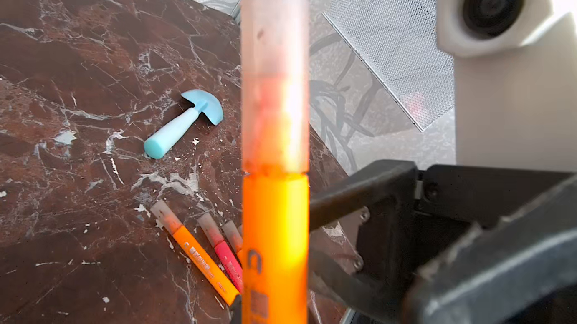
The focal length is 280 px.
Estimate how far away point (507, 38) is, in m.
0.10
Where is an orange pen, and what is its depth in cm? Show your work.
Location: (274, 33)
Edges: (243, 195), (308, 195)
Apparent span = 308 - 243 = 65 px
Real span: about 1.4 cm
Depth = focal length * real span / apparent span = 280 * 1.4 / 65 = 6.0 cm
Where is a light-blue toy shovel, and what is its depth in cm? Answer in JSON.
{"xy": [166, 136], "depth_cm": 34.4}
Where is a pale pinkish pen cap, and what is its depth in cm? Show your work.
Location: (160, 209)
Edges: (155, 203), (177, 229)
Apparent span = sqrt((177 - 155)^2 + (229 - 203)^2) = 34 px
Real span: about 3.5 cm
Depth = focal length * real span / apparent span = 280 * 3.5 / 34 = 28.8 cm
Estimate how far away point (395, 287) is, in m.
0.12
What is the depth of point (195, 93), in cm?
44.9
